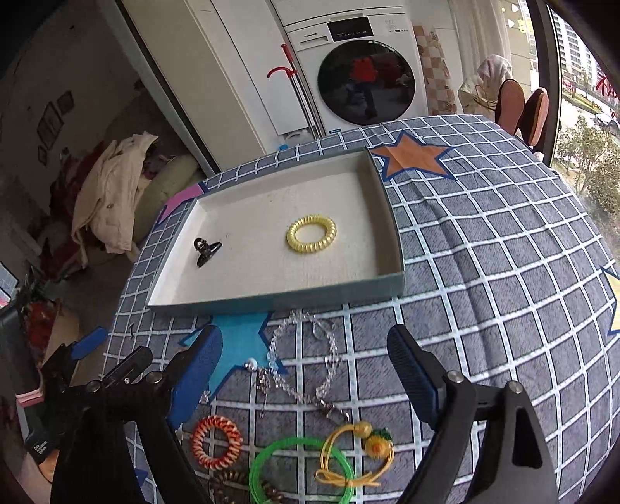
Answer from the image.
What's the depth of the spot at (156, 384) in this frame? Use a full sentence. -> The spot at (156, 384) lies at roughly 2.6 inches from the camera.
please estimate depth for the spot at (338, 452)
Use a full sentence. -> The spot at (338, 452) has a depth from the camera of 5.0 inches.
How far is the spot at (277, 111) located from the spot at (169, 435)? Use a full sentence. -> The actual distance between the spot at (277, 111) and the spot at (169, 435) is close to 54.4 inches.
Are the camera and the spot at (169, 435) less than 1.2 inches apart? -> no
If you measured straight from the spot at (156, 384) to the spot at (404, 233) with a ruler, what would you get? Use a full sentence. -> The Euclidean distance from the spot at (156, 384) to the spot at (404, 233) measures 9.3 inches.
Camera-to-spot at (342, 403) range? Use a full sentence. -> Measured from the camera, the spot at (342, 403) is 6.1 inches away.
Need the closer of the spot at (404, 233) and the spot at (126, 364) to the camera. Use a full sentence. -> Out of the spot at (404, 233) and the spot at (126, 364), closest to the camera is the spot at (126, 364).
